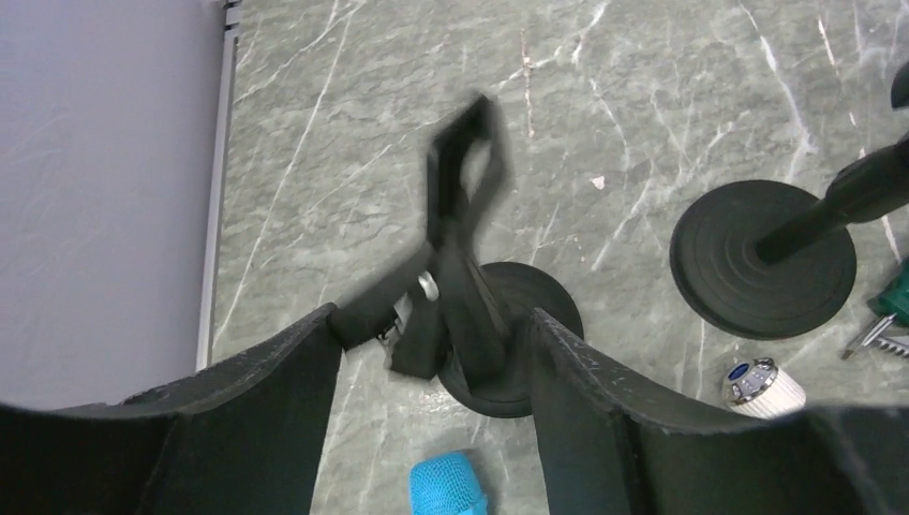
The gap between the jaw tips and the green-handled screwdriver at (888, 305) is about 30.0 cm.
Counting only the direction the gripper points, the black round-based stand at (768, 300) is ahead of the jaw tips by 8.6 cm.
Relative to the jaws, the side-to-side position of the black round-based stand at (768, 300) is 20.6 cm right.
